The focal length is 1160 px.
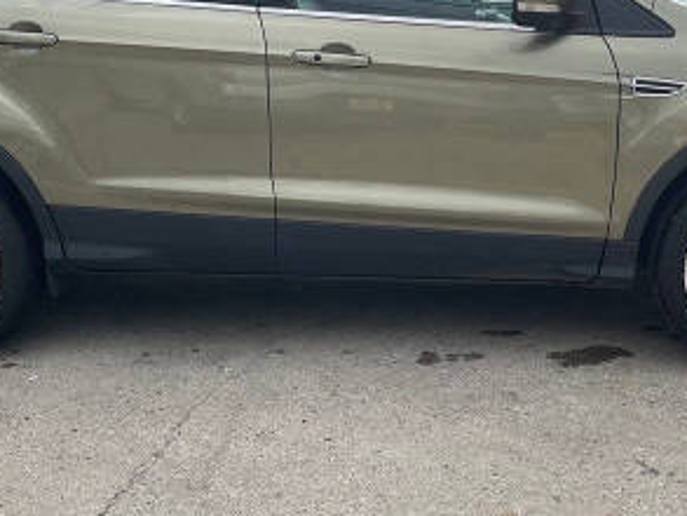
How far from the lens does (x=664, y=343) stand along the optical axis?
173 inches

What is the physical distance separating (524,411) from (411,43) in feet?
4.23

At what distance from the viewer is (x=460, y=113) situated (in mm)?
3928

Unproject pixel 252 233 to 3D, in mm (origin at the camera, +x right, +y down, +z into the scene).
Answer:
(-322, -91, 4137)

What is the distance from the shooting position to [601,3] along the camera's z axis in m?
3.92

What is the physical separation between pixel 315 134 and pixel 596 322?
57.0 inches

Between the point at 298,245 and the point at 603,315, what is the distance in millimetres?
1388

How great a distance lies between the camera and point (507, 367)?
418cm

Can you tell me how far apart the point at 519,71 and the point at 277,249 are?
3.48 feet

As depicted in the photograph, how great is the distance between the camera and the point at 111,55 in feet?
13.3

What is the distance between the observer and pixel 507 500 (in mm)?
3236

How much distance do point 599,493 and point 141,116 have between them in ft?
6.60

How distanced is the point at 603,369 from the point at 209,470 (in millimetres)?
1491

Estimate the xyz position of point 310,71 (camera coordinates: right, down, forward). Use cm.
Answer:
(-11, -64, 396)

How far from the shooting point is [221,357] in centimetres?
438

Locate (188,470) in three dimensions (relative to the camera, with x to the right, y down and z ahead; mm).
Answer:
(-447, 612, 3486)

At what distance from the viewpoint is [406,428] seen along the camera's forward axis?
3.72m

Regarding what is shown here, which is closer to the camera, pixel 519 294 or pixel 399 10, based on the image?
pixel 399 10

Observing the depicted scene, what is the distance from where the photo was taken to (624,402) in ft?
12.7

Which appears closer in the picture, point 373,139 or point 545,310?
point 373,139
